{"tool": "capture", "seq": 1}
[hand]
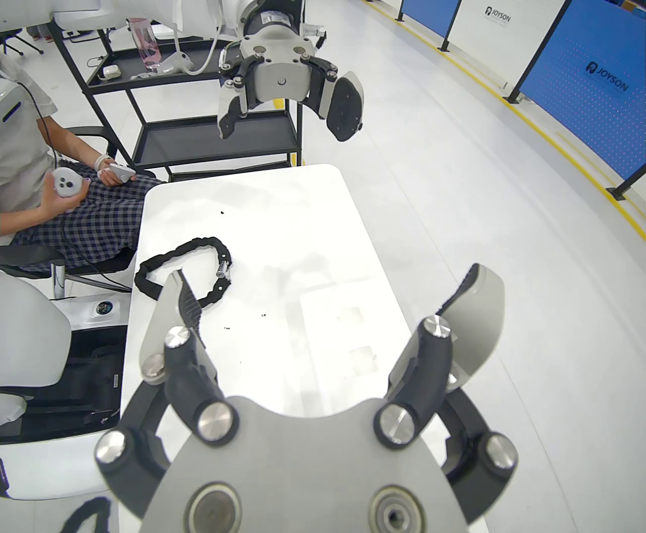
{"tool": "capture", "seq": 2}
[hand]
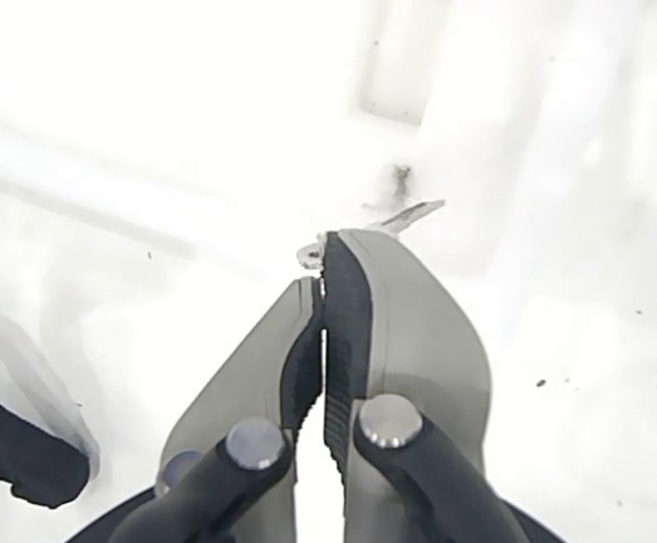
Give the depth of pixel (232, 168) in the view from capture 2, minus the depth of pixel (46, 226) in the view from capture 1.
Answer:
-16.9 inches
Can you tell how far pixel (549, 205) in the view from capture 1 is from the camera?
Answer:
about 67.1 inches
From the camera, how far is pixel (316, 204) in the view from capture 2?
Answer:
about 7.7 inches
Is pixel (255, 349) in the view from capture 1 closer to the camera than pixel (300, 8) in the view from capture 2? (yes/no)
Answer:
no
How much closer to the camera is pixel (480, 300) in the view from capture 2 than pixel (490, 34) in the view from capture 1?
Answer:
99.6 inches
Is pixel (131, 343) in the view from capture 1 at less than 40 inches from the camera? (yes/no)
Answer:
yes
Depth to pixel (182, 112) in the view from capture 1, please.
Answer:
about 81.1 inches
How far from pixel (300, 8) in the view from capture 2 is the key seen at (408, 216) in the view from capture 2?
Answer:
about 2.7 inches
